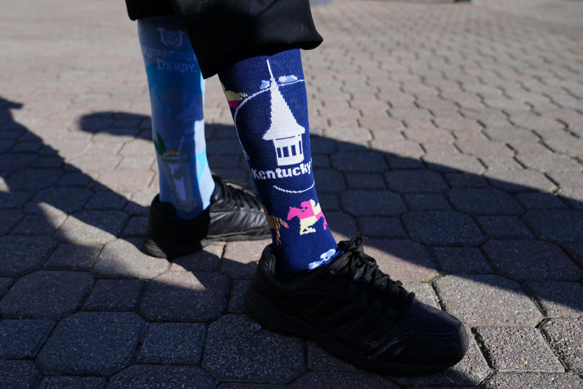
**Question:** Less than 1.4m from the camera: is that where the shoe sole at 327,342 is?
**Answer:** yep

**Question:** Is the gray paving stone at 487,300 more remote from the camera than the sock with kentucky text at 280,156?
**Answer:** yep

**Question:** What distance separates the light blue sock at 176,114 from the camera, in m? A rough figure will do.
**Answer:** 0.95m

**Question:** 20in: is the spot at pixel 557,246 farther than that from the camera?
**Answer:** yep

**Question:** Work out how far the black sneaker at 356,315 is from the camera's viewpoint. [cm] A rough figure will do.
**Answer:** 83cm

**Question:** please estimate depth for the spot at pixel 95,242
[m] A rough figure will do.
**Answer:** 1.07m

